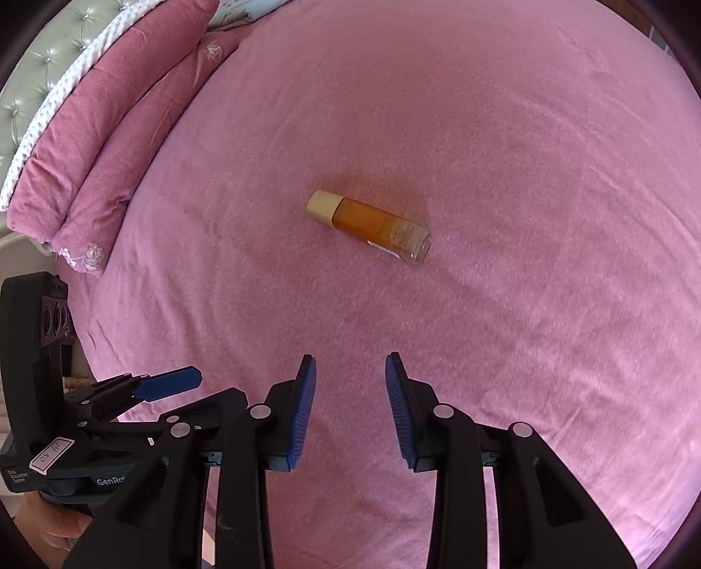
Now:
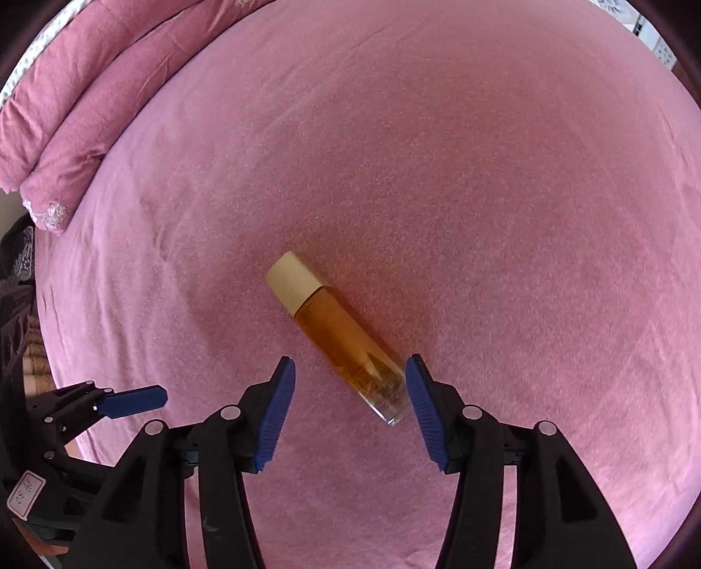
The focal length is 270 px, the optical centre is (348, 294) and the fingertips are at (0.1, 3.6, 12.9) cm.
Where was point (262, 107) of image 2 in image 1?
[267, 123]
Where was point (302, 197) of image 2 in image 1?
[315, 164]
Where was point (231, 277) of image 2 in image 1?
[279, 225]
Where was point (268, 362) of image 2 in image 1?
[320, 270]
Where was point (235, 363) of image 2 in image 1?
[295, 280]
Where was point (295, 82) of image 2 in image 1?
[284, 102]
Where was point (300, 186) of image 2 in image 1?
[312, 159]
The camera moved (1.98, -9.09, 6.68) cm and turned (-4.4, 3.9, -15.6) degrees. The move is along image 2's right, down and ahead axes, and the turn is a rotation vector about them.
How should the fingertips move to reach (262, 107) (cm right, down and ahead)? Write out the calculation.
Same point in image 1: (267, 123)
Lens distortion: too large to triangulate
Estimated depth: about 18.7 cm
Right of the camera: about -7.6 cm
Down from the camera: about -16.6 cm
Offset = (right, down, depth) - fingertips = (-7.6, -16.6, 18.7) - (0.1, 3.6, 12.9) = (-7.7, -20.2, 5.8) cm
Is that point where the fingertips would close? no
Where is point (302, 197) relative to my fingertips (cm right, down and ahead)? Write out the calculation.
Same point in image 1: (315, 164)
Lens distortion: too large to triangulate
Estimated depth: about 16.6 cm
Right of the camera: about -3.0 cm
Down from the camera: about -6.3 cm
Offset = (right, down, depth) - fingertips = (-3.0, -6.3, 16.6) - (0.1, 3.6, 12.9) = (-3.1, -9.9, 3.7) cm
Is that point where the fingertips would close? no
